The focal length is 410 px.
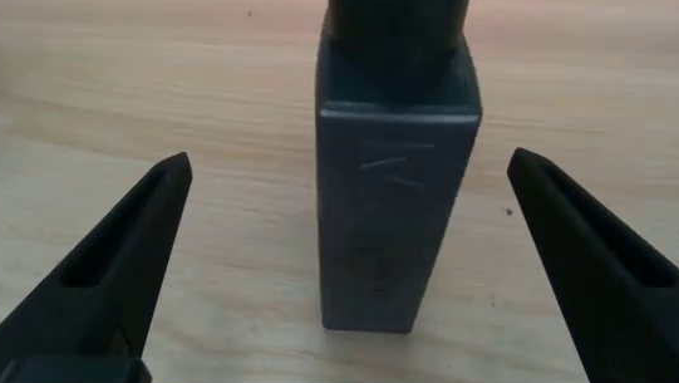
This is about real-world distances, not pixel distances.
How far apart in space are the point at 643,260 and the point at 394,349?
8.1cm

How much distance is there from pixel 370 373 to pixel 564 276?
0.228 ft

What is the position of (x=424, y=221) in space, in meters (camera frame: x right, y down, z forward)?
(0.020, 0.007, 0.098)

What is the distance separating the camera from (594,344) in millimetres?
85

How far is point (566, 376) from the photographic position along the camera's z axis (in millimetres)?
136

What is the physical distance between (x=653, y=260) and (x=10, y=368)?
0.113 metres

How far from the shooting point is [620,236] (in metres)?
0.089

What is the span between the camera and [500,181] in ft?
0.656

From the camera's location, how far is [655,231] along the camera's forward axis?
0.587ft

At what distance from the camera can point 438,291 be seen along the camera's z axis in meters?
0.157

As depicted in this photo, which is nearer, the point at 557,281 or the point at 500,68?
the point at 557,281

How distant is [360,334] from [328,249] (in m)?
0.051

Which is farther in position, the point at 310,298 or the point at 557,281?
the point at 310,298

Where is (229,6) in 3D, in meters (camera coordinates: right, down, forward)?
(-0.091, -0.153, 0.330)

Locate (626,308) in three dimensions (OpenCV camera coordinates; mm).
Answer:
(52, 21, 77)

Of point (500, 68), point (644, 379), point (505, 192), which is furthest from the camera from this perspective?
point (500, 68)

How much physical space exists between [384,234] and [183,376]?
84 millimetres

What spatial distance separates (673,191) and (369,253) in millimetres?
173

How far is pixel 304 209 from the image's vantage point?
0.601 feet

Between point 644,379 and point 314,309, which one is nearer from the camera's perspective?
point 644,379

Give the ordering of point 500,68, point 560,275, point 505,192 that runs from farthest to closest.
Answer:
point 500,68, point 505,192, point 560,275

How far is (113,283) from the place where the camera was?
0.242ft

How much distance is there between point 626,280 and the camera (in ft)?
0.258
